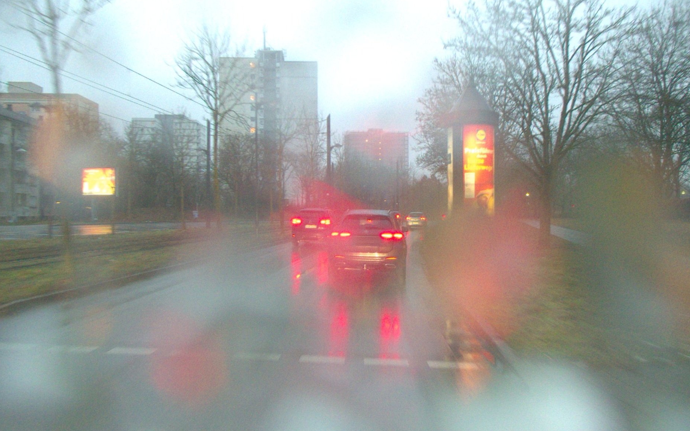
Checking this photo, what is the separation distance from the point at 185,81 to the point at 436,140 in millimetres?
8952

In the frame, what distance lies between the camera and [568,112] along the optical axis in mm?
21224

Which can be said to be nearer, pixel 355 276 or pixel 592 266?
pixel 355 276

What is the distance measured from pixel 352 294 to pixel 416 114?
73.0 ft

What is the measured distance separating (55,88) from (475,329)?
982 cm

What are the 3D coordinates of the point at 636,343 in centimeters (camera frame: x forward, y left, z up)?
(675, -330, -138)

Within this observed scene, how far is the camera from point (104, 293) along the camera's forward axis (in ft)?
37.0

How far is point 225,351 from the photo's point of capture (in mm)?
6879

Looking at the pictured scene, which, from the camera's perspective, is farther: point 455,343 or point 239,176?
point 239,176

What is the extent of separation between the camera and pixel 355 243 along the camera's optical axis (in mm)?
13043

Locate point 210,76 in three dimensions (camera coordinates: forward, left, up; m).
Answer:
(23.60, 5.29, 5.21)

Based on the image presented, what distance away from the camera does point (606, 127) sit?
64.3 ft

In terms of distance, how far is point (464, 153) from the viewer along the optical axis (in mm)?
18141

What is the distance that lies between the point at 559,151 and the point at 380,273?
11.6m

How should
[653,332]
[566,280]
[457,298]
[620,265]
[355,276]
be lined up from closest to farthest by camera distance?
[653,332]
[457,298]
[566,280]
[355,276]
[620,265]

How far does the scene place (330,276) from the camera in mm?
13182

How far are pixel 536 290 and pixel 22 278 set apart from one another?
10533mm

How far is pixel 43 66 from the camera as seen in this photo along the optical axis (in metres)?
12.3

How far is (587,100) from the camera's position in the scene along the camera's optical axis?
66.0 feet

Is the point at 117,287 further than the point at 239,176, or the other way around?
the point at 239,176

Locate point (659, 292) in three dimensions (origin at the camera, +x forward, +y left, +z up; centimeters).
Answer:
(1023, -540, -126)

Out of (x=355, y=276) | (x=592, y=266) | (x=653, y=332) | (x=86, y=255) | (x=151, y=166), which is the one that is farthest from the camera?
(x=151, y=166)

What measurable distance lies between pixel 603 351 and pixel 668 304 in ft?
10.4
